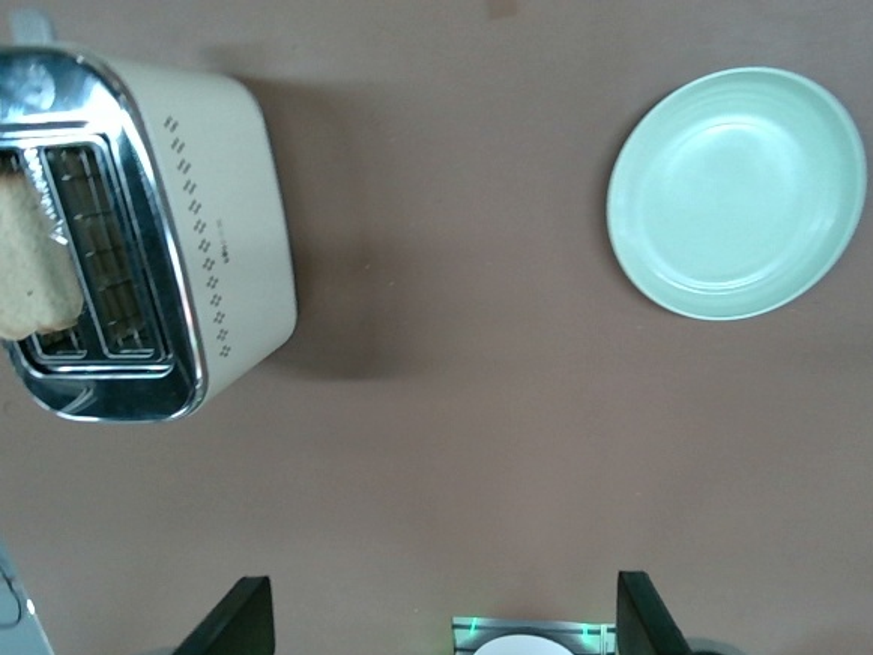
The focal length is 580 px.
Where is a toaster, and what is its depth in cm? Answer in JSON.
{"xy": [144, 158], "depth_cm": 35.3}
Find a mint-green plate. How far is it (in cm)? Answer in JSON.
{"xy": [737, 191], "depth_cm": 48.1}
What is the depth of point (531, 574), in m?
0.664
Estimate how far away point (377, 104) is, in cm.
49.5
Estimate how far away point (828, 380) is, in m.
0.539
